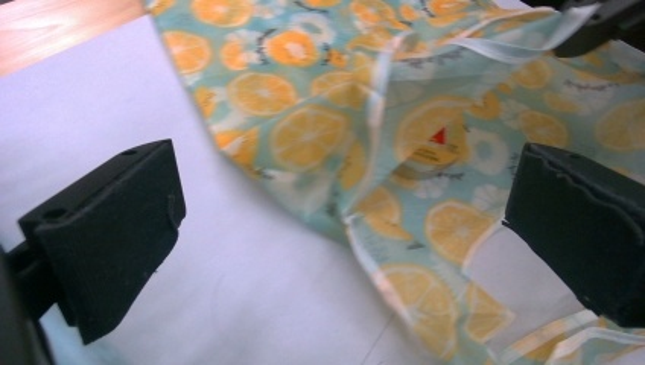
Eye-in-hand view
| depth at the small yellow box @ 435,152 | 23.8 cm. |
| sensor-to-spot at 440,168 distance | 24.6 cm. |
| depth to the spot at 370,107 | 17.6 cm. |
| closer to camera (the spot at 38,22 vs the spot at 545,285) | The spot at 545,285. |
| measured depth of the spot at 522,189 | 7.9 cm. |
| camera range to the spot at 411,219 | 23.4 cm. |
